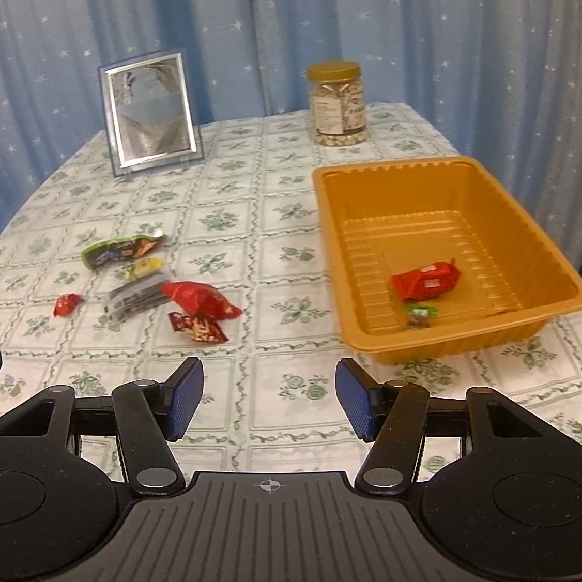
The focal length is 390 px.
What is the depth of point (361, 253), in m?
0.42
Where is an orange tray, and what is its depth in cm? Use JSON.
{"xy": [392, 217], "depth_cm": 46.2}
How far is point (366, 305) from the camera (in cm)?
35.9
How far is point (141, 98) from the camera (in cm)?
62.2
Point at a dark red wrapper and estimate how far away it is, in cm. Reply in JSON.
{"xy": [199, 299], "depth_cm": 34.3}
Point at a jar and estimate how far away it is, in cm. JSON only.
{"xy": [337, 94], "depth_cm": 59.2}
